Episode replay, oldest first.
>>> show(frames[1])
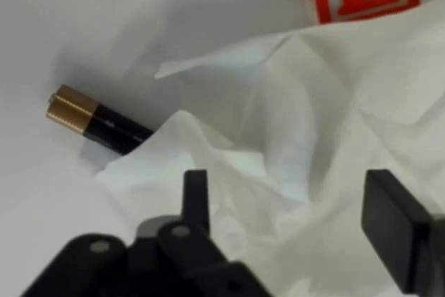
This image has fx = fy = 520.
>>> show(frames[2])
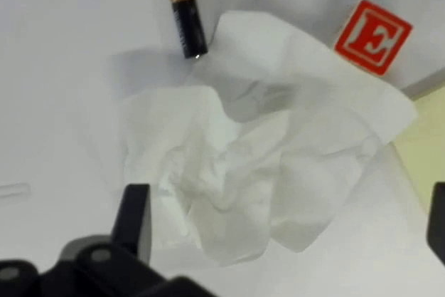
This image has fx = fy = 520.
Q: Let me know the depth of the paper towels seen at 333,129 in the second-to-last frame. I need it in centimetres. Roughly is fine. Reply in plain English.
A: It's roughly 17 cm from the lens.
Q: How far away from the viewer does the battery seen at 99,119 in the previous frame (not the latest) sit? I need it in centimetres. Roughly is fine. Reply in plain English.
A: That's 19 cm.
